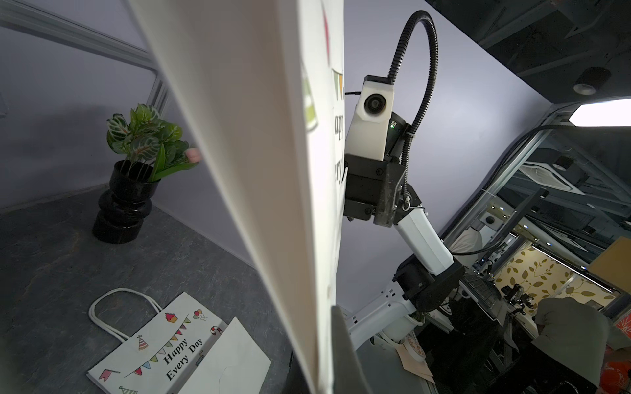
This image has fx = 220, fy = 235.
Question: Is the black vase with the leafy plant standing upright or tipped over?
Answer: Standing upright

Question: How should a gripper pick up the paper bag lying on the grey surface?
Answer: Gently, by its handle

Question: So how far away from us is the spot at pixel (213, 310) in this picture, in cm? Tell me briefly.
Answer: Maybe 56.0 cm.

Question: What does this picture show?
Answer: A close-up white panel splits the view between a plant and a printed paper bag on a dark grey surface and a black-and-white robot arm in a workspace.

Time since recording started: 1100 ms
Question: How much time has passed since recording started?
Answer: 1100 ms

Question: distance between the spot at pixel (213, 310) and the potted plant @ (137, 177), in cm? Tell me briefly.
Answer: About 36.0 cm apart.

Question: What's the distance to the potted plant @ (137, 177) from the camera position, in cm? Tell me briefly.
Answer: Approximately 53.8 cm.

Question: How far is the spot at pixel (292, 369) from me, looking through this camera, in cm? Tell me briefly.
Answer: 6.4 cm or so.

